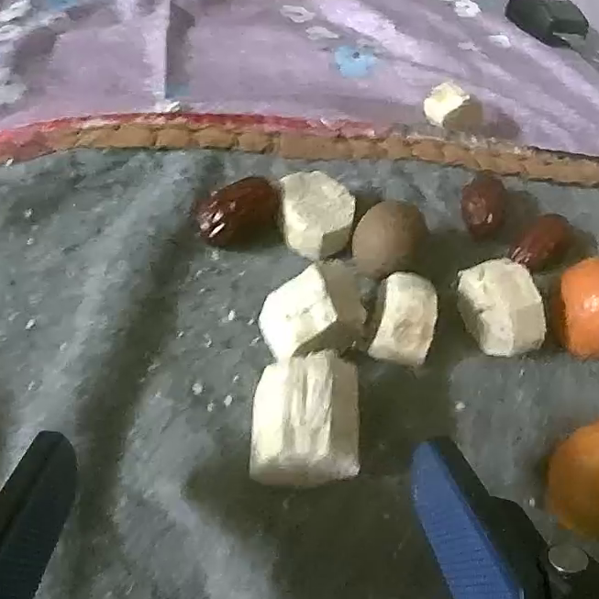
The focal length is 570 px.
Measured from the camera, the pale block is 13 centimeters away.
